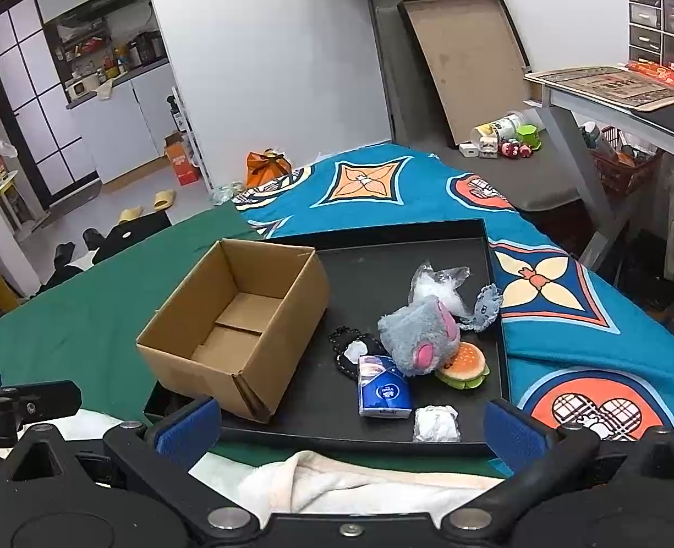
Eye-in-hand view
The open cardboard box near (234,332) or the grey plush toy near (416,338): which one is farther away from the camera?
the open cardboard box

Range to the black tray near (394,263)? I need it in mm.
608 mm

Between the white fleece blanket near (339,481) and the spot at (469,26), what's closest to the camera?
the white fleece blanket near (339,481)

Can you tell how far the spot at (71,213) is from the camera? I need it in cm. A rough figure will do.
273 cm

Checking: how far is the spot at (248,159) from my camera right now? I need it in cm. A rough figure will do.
172 cm

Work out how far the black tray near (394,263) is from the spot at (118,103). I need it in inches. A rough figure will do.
108 in

